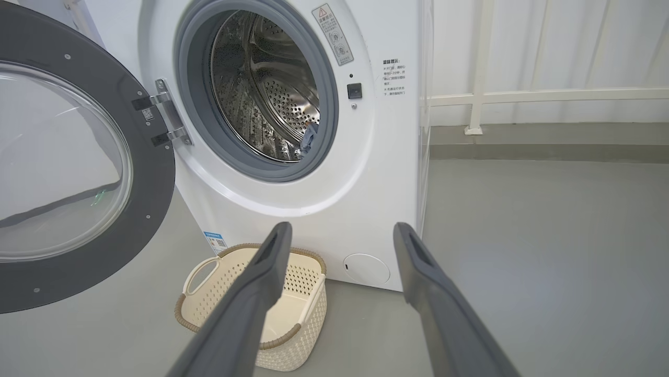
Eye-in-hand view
Input: Does the camera see point column 492, row 166 at a greater distance than point column 254, row 234?
Output: yep
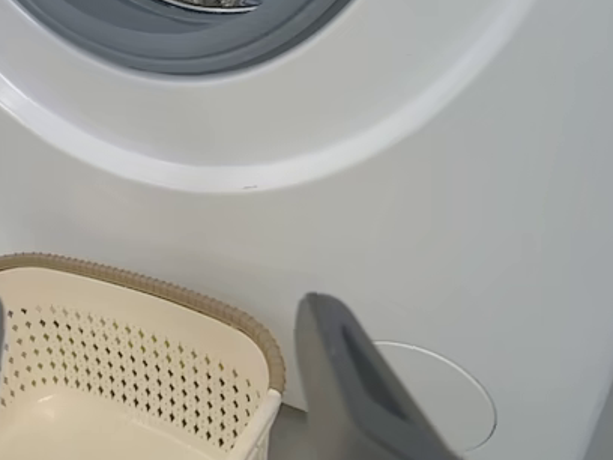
Input: Does the camera see the basket at column 63, row 439 at a greater distance than point column 292, row 281?
Output: yep
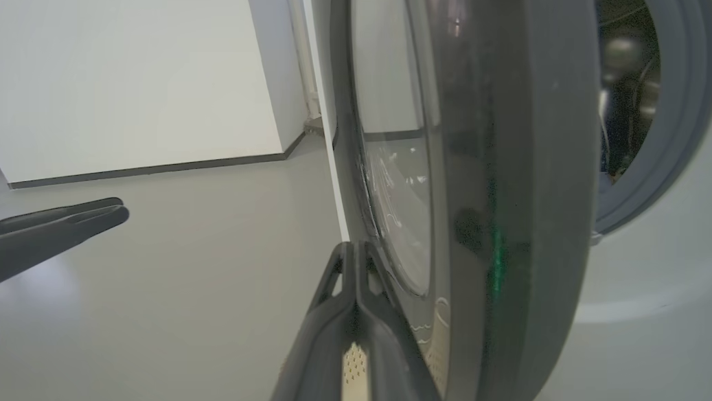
Input: Does the camera see point column 252, row 79 at a greater distance than point column 191, row 337?
Output: yep
